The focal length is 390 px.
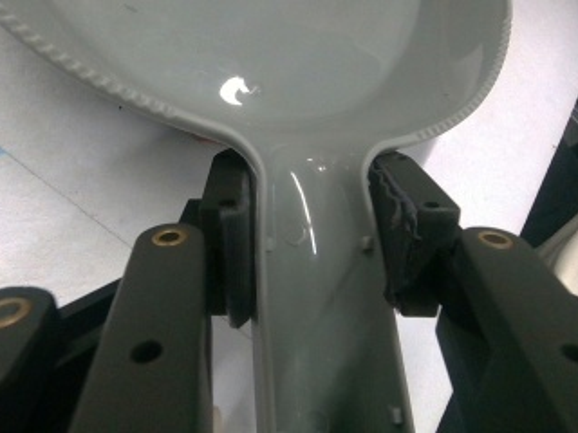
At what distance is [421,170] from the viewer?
9.4 centimetres

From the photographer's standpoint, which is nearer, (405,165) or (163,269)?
(163,269)

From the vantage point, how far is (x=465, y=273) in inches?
2.90

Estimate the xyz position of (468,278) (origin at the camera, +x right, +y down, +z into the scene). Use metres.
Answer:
(0.033, 0.011, 0.072)

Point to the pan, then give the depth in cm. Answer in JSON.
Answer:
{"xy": [289, 62], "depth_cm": 13.2}

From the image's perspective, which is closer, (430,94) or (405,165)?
(405,165)

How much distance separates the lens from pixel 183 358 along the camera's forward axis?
52 millimetres

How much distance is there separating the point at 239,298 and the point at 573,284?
25.5cm

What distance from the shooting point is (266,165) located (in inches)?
3.73

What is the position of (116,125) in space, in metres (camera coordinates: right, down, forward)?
(-0.051, -0.027, 0.114)

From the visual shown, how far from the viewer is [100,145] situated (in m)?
0.11

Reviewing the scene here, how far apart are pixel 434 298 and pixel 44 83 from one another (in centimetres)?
11.7

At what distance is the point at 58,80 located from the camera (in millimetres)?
111

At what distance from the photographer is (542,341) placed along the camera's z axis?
56 mm

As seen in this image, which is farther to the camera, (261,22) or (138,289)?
(261,22)

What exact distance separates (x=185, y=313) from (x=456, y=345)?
0.173 feet

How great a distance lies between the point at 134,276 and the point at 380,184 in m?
0.06

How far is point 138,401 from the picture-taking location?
47 millimetres
